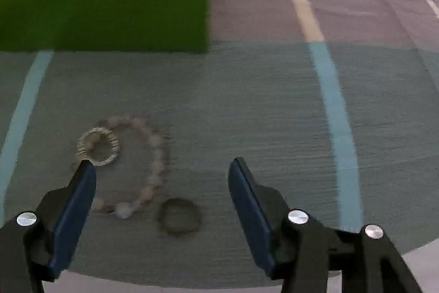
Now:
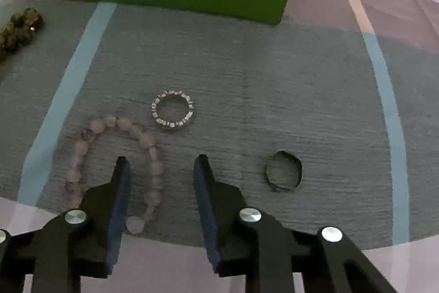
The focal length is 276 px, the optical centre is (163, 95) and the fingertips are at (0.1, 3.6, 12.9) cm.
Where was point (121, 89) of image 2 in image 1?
[56, 137]
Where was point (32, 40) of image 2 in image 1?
out of view
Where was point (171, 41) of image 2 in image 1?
[100, 85]
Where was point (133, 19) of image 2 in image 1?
[67, 66]
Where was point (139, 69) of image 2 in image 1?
[71, 116]
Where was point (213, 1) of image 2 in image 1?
[138, 39]
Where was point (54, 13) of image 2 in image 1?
[1, 66]
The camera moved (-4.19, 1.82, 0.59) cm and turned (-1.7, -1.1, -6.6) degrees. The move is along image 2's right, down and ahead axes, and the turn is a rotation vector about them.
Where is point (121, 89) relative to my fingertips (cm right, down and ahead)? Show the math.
In image 1: (56, 137)
Lens distortion: too large to triangulate
Depth ≈ 15.7 cm
Right of the camera = (x − centre x) × depth / focal length = (121 − 163) × 15.7 / 276 = -2.4 cm
Down from the camera = (y − centre y) × depth / focal length = (89 − 95) × 15.7 / 276 = -0.3 cm
From the fingertips = (right, down, depth) − fingertips = (-2.4, -0.3, 15.7) − (0.1, 3.6, 12.9) = (-2.5, -3.9, 2.8) cm
Between the fingers? no
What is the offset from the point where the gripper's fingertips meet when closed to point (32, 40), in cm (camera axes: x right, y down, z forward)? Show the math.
In image 1: out of view, so can't triangulate
Depth ≈ 18.3 cm
Right of the camera ≈ -9.6 cm
Down from the camera ≈ -4.0 cm
From the fingertips = (right, down, depth) − fingertips = (-9.6, -4.0, 18.3) − (0.1, 3.6, 12.9) = (-9.7, -7.6, 5.4) cm
Between the fingers? no
